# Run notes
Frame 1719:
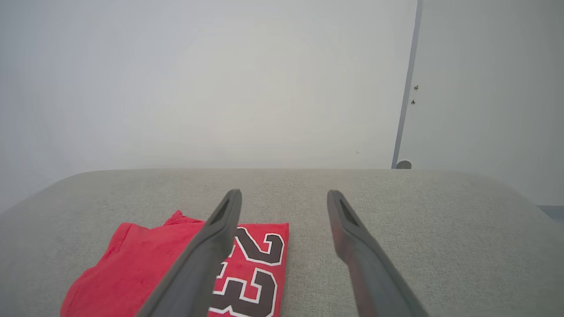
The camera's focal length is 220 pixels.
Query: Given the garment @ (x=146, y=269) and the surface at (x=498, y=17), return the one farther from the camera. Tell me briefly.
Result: The farther one is the surface at (x=498, y=17).
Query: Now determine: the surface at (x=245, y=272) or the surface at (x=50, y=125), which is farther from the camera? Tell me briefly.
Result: The surface at (x=50, y=125).
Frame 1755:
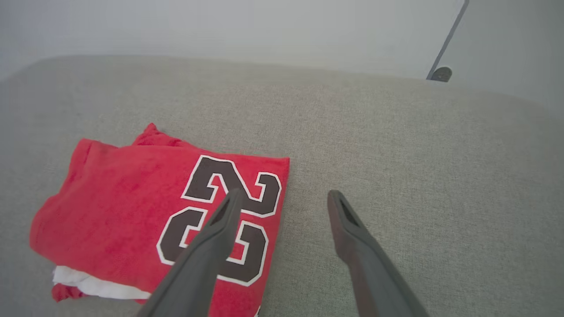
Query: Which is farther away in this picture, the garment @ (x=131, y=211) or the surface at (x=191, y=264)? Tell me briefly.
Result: It's the garment @ (x=131, y=211).
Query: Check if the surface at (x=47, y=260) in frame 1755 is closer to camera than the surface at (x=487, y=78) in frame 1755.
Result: Yes.
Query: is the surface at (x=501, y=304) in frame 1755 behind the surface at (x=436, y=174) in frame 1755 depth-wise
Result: No.
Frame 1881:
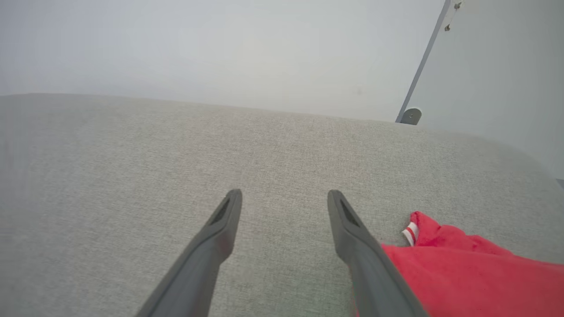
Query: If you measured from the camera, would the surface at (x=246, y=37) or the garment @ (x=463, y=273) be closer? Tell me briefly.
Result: The garment @ (x=463, y=273), by the look of it.
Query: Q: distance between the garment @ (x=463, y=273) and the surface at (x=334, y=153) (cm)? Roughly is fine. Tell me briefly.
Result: approx 17cm
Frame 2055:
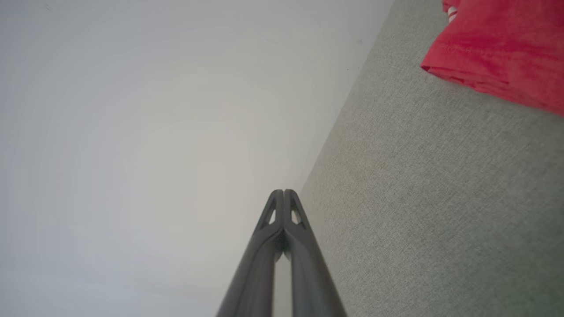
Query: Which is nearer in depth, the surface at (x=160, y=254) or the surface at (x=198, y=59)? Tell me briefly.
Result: Closer: the surface at (x=198, y=59)
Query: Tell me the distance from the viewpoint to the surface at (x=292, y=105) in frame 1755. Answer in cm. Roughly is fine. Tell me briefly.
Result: Its depth is about 29cm.
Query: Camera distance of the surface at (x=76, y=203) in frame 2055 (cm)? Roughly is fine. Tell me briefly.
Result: Estimated at 61cm.
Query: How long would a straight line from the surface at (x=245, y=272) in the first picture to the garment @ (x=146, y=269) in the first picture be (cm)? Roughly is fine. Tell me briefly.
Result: That's roughly 11cm.
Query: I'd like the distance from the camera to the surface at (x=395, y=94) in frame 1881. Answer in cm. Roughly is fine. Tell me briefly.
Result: 47cm from the camera.
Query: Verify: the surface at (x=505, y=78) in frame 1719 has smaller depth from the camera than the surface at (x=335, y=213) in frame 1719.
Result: No.
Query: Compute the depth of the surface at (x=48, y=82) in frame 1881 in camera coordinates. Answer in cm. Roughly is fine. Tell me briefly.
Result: It's 65cm away.
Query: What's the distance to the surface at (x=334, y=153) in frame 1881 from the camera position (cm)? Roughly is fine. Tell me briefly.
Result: 27cm.
